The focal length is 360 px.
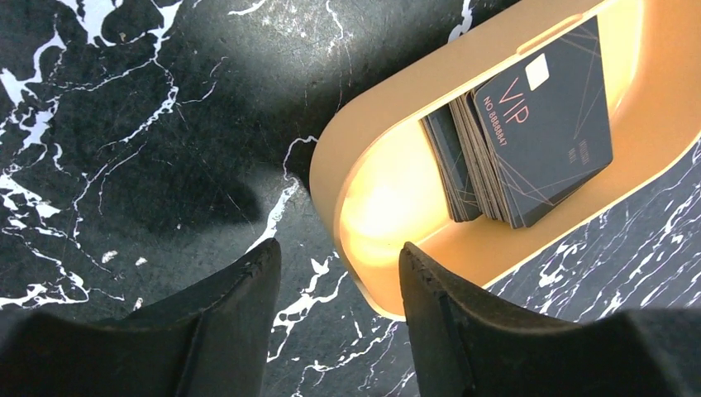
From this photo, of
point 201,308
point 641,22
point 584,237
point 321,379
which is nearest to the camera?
point 201,308

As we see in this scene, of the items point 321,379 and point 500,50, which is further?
point 321,379

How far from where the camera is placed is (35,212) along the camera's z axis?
12.6cm

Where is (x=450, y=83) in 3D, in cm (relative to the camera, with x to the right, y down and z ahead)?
(3.4, -3.8, 11.3)

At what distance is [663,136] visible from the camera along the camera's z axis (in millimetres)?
176

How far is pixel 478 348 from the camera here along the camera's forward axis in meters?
0.063

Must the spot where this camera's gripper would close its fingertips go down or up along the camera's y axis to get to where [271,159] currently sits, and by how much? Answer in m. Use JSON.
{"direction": "up", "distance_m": 0.035}

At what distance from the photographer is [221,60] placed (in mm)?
123

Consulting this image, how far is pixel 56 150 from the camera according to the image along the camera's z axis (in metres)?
0.119

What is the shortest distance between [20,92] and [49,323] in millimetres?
109

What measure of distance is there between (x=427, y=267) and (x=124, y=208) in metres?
0.115

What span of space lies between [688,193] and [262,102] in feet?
1.124

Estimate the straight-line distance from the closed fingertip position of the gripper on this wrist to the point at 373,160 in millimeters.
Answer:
41

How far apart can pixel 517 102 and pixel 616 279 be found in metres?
0.276

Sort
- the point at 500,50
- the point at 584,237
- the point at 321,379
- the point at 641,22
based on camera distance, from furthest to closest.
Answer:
the point at 584,237 → the point at 321,379 → the point at 641,22 → the point at 500,50

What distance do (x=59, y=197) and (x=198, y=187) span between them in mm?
47

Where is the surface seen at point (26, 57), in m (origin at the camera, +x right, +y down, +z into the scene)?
(-0.094, -0.043, 0.105)

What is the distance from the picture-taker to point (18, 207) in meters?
0.124

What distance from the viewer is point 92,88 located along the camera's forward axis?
0.114 metres

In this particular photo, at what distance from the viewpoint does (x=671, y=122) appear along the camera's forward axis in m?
0.175

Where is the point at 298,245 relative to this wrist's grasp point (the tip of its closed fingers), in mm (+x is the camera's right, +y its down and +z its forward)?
(-20, 3, 24)

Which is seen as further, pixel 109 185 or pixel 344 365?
pixel 344 365

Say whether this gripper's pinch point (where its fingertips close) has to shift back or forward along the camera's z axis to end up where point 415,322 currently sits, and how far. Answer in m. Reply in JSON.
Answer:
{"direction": "back", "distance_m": 0.033}

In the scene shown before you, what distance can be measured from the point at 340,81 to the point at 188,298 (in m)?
0.097

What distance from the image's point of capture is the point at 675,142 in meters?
0.173

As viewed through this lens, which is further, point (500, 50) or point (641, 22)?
point (641, 22)

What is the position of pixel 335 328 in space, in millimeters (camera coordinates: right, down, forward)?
(-5, 76, 214)
